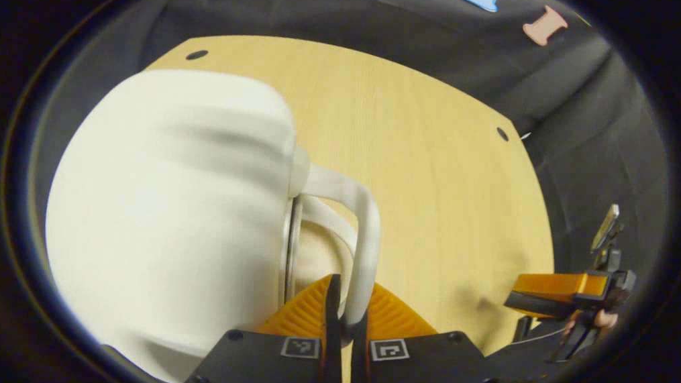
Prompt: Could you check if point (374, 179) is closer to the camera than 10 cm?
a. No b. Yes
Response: a

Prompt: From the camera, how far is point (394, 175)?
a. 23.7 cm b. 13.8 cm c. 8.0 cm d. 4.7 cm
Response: a

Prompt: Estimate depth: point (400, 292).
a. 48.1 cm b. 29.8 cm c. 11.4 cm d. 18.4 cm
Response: d

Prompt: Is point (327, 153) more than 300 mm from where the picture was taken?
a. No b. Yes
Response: a

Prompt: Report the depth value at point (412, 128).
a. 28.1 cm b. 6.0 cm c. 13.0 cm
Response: a

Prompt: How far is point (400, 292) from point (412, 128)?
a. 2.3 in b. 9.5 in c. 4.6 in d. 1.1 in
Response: b

